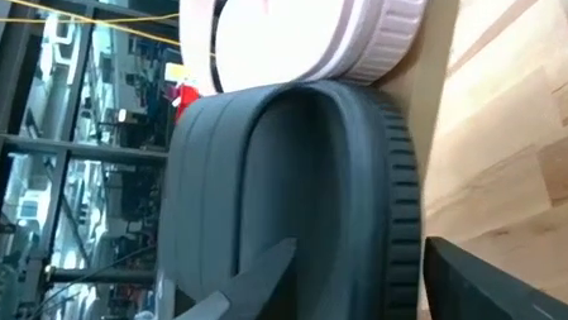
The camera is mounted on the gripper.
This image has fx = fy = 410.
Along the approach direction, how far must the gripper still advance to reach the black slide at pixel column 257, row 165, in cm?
About 3.1cm, forward only.
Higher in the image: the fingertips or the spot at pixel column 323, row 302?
The fingertips are higher in the image.
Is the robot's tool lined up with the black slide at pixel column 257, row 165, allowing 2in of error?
yes
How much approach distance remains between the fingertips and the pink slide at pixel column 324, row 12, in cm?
About 3.8cm along the axis.
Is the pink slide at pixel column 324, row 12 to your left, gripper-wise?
yes
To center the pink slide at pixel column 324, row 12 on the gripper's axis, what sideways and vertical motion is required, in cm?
Move 1.2cm left and 6.1cm up.
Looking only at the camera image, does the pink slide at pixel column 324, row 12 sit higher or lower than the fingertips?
The pink slide at pixel column 324, row 12 is higher in the camera image.
